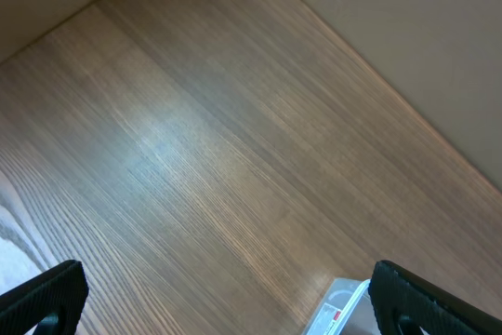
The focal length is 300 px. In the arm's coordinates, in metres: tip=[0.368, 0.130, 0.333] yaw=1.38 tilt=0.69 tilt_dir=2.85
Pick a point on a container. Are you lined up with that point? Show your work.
Container: pixel (345, 315)
Going straight down, the gripper lands at: (210, 246)
Offset right in the image ≈ 0.153 m
Offset up in the image ≈ -0.074 m
Image right, in the arm's axes = (cos(yaw), sin(yaw)) = (cos(1.38), sin(1.38)) = (0.190, 0.982)
Image up, in the arm's axes = (-sin(yaw), cos(yaw)) = (-0.982, 0.190)
Move = offset right × image right + offset up × image up = 0.153 × (0.190, 0.982) + (-0.074) × (-0.982, 0.190) = (0.102, 0.136) m
New position = tip + move = (0.368, 0.130) + (0.102, 0.136) = (0.470, 0.266) m
Distance to move = √(0.102² + 0.136²) = 0.170 m
Lined up (within 0.02 m)? 0.170 ≥ 0.02, so no
